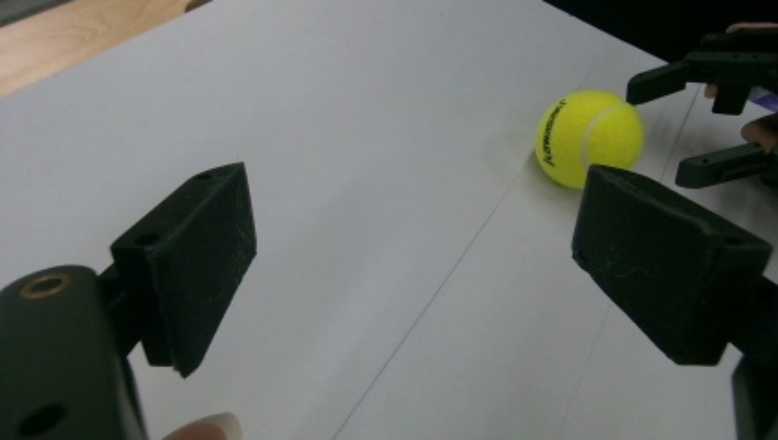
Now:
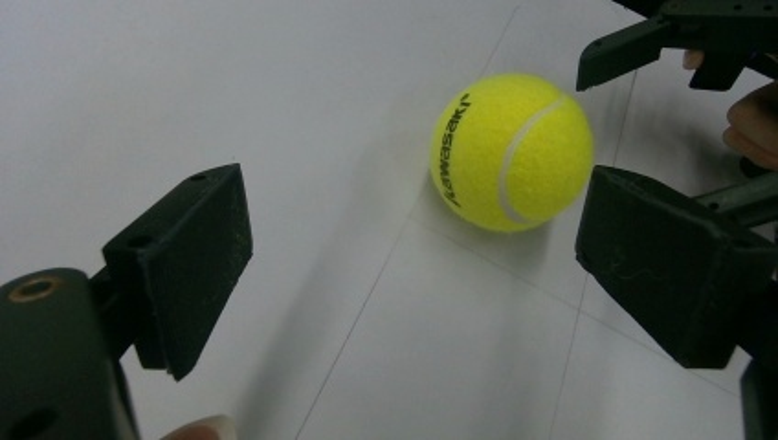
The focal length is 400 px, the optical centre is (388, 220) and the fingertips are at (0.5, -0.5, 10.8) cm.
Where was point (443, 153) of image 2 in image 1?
[546, 131]
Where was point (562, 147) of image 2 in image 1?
[622, 127]
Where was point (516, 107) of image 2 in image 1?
[595, 103]
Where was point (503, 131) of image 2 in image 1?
[586, 115]
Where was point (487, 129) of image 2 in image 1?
[575, 114]
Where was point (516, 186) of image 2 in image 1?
[592, 148]
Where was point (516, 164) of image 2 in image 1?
[593, 134]
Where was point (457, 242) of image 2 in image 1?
[549, 197]
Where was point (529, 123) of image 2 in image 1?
[602, 112]
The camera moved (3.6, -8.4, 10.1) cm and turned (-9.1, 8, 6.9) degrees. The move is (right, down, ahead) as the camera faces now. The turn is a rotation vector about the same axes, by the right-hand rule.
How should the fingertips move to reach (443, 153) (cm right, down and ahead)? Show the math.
In image 1: (546, 131)
Lens distortion: small
With the camera's turn undone = (546, 131) rotated by (9.1, -8, -6.9) degrees = (475, 51)
Parallax in y = 51 - 153 = -102 px
Pixels from centre = 51 - 220 = -169 px
Depth = (focal length · move down - pixels from centre · move ahead) / parallax = (400 · (-8.4) - (-169) · 10.1) / (-102) = (-3360 - (-1706.9)) / (-102) = -1653.1 / (-102) = 16.2 cm
Right of the camera = (x - centre x) · depth / focal length = (443 - 388) · 16.2 / 400 = 2.2 cm
Down from the camera = (y - centre y) · depth / focal length = (153 - 220) · 16.2 / 400 = -2.7 cm
From the fingertips = (right, down, depth) - fingertips = (2.2, -2.7, 16.2) - (0.5, -0.5, 10.8) = (1.7, -2.2, 5.4) cm
Between the fingers? no
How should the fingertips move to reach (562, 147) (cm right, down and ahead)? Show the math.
In image 1: (622, 127)
Lens distortion: small
With the camera's turn undone = (622, 127) rotated by (9.1, -8, -6.9) degrees = (547, 41)
Parallax in y = 41 - 147 = -106 px
Pixels from centre = 41 - 220 = -179 px
Depth = (focal length · move down - pixels from centre · move ahead) / parallax = (400 · (-8.4) - (-179) · 10.1) / (-106) = (-3360 - (-1807.9)) / (-106) = -1552.1 / (-106) = 14.6 cm
Right of the camera = (x - centre x) · depth / focal length = (562 - 388) · 14.6 / 400 = 6.4 cm
Down from the camera = (y - centre y) · depth / focal length = (147 - 220) · 14.6 / 400 = -2.7 cm
From the fingertips = (right, down, depth) - fingertips = (6.4, -2.7, 14.6) - (0.5, -0.5, 10.8) = (5.9, -2.2, 3.8) cm
Between the fingers? no
